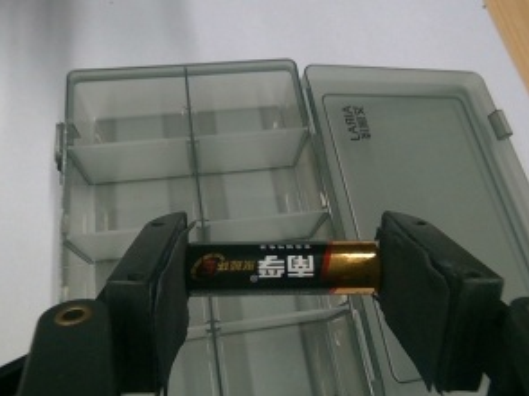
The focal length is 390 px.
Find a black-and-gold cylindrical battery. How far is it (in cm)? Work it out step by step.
Pixel: (321, 267)
Edges: (282, 243), (282, 294)
Size in pixels = 294 - 243 = 51 px
True size: about 1.1 cm
Distance from the camera = focal length * true size / size in pixels = 390 * 1.1 / 51 = 8.4 cm
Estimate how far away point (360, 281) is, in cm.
8.7
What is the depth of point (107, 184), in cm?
23.5
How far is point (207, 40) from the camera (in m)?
0.283
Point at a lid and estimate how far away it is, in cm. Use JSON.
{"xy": [420, 157], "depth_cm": 25.5}
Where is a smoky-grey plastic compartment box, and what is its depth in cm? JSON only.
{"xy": [204, 139], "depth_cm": 20.6}
